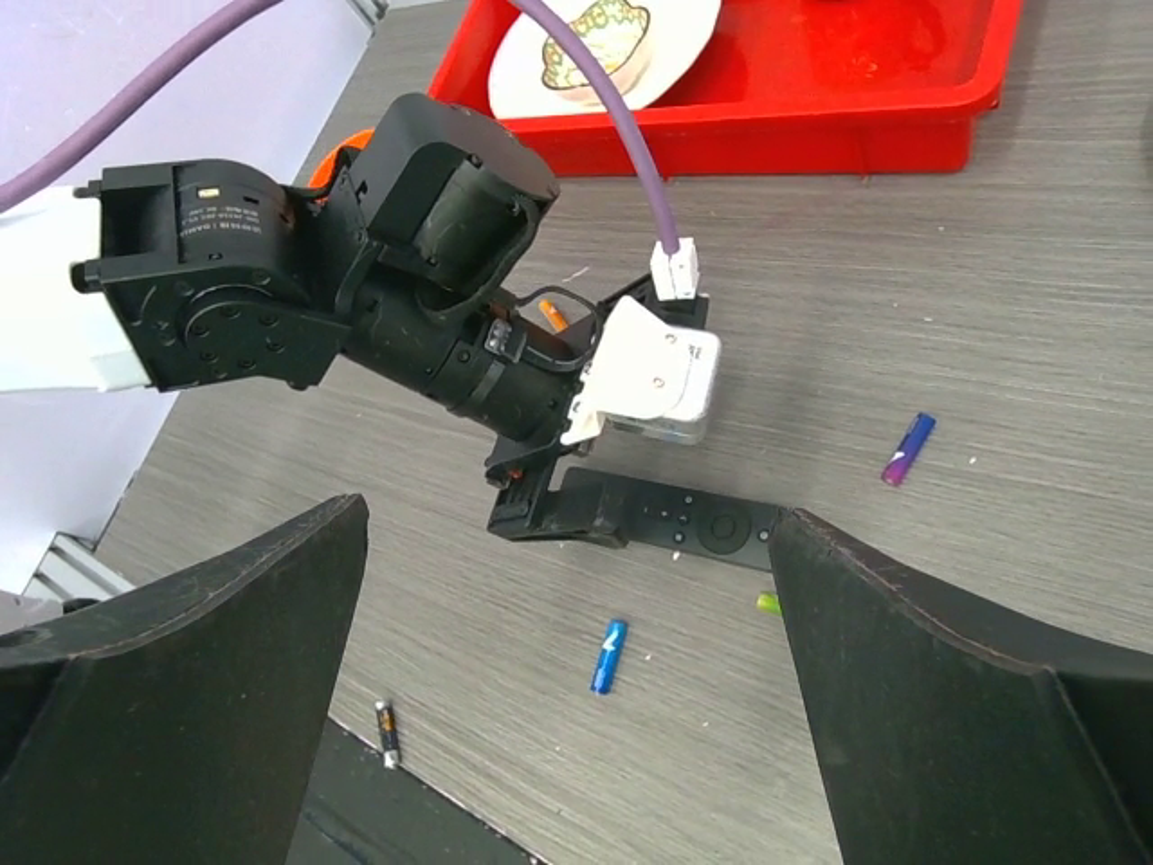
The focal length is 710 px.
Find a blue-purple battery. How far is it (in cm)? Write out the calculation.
Location: (618, 629)
Endpoints: (599, 692), (619, 621)
Apparent span = sqrt((619 - 599)^2 + (692 - 621)^2) = 74 px
Physical span: about 4.2 cm
Distance = focal length * physical span / apparent span = 710 * 4.2 / 74 = 40.3 cm
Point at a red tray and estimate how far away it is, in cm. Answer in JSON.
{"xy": [871, 58], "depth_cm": 49.5}
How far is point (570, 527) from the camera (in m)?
0.335
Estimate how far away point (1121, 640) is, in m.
0.322
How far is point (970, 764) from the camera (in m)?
0.074
